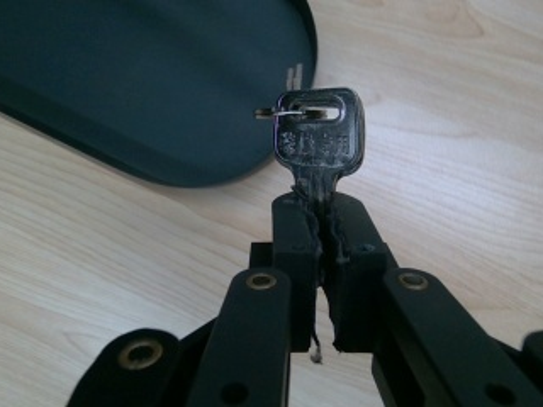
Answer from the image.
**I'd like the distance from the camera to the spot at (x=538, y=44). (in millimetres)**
Its depth is about 224 millimetres.

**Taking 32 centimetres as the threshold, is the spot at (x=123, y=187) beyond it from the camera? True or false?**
False

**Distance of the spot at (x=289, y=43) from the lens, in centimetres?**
23.3 centimetres.

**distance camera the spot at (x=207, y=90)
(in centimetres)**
23.8 centimetres, roughly.

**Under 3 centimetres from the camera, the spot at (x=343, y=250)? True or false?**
False

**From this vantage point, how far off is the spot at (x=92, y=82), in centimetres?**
Looks like 24.4 centimetres.

